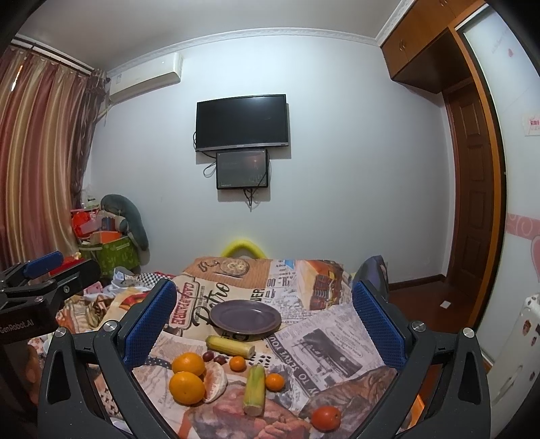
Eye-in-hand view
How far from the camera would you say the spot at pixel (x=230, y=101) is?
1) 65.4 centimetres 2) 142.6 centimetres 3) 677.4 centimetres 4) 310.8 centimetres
2) 142.6 centimetres
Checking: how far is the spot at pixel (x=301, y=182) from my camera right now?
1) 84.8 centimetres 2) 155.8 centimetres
2) 155.8 centimetres
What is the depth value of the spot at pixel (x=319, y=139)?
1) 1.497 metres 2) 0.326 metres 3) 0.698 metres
1) 1.497 metres
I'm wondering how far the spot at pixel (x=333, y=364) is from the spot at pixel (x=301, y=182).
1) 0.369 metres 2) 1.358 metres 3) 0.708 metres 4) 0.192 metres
2) 1.358 metres
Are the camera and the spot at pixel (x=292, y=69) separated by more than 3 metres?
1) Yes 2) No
2) No
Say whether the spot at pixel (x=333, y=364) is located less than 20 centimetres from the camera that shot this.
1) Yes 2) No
2) No
